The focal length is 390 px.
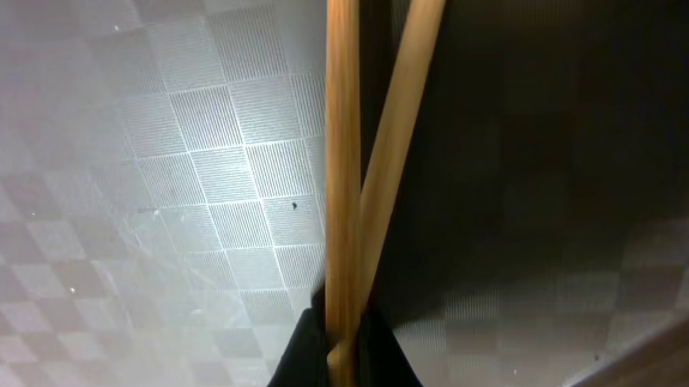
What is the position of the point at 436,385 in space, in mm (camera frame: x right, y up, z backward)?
(24, -51, -102)

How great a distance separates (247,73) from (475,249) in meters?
0.06

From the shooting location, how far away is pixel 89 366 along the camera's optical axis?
11.6 centimetres

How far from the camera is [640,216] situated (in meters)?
0.07

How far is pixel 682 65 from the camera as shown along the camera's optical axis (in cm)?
6.3

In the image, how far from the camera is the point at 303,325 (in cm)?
8.7

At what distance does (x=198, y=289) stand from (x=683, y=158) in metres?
0.11

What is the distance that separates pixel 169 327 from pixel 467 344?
78 mm

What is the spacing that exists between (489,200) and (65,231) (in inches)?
3.87

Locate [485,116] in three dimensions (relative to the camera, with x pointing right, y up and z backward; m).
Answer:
(0.026, 0.014, -0.070)

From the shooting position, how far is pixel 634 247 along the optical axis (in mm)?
78

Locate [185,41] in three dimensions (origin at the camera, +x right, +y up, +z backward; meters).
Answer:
(-0.029, 0.028, -0.070)

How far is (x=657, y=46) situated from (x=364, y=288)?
0.07 meters

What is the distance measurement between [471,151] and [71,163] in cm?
8.5

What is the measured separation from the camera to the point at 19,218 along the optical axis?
9.4 centimetres

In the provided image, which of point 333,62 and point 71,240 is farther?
point 71,240

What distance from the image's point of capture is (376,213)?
0.08m

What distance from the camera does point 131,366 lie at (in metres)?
0.11

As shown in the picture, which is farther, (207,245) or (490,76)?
(207,245)

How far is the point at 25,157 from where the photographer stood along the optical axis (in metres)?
0.09
